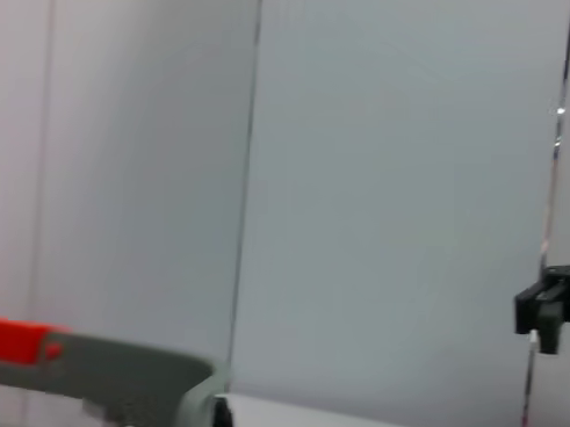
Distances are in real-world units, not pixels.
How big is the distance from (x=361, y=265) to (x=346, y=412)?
0.195 meters

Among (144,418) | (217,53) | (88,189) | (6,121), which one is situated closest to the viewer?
(144,418)

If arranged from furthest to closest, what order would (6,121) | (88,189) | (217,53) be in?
(217,53), (88,189), (6,121)

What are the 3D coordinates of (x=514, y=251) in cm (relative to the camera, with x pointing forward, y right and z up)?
(86.0, 28.0, -4.6)

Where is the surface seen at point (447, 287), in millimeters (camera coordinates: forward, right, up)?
(882, 204, -93)

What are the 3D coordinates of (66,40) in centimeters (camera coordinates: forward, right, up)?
(60.7, -18.3, 14.6)

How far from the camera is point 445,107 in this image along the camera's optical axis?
2.890 ft

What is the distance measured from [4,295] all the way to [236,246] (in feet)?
1.385

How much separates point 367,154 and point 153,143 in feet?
0.958

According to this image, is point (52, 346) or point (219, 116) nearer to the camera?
point (52, 346)

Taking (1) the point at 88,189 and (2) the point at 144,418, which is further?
(1) the point at 88,189

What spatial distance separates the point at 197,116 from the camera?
82.7 centimetres

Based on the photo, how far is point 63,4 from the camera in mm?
599

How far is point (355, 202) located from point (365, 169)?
0.143 ft

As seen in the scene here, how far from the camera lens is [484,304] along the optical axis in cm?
87.1

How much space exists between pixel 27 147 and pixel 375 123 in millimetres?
465

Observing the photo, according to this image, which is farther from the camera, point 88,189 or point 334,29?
point 334,29

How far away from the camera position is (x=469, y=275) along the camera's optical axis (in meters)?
0.875

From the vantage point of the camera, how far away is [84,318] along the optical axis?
66.0 cm

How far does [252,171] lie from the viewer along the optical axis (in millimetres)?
951

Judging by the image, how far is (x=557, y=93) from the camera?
848mm

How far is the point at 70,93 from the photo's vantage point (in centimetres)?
61.6

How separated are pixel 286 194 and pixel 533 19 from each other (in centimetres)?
37.0
